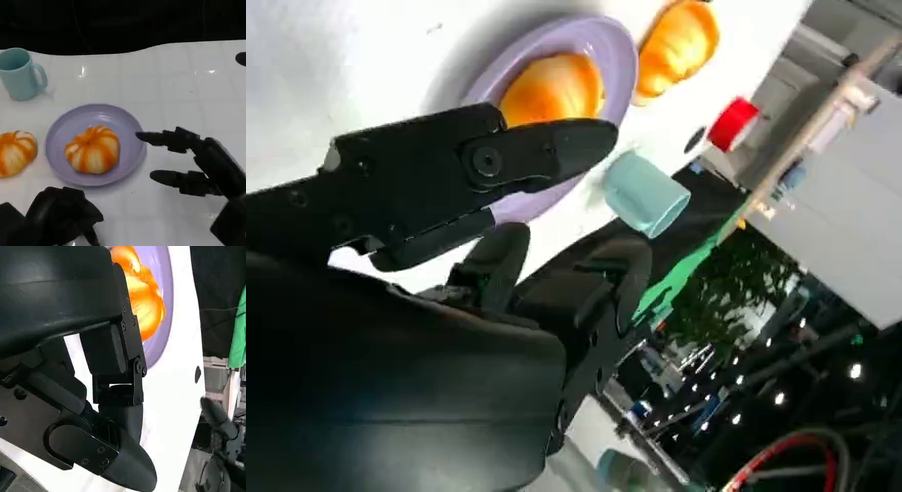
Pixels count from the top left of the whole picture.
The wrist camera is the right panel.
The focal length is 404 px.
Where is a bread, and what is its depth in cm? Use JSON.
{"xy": [550, 89], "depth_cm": 26.0}
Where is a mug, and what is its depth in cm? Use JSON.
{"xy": [644, 194], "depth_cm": 49.4}
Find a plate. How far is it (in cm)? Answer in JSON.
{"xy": [618, 56], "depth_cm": 32.0}
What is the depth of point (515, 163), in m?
0.090
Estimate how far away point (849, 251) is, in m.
2.344
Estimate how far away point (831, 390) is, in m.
3.963
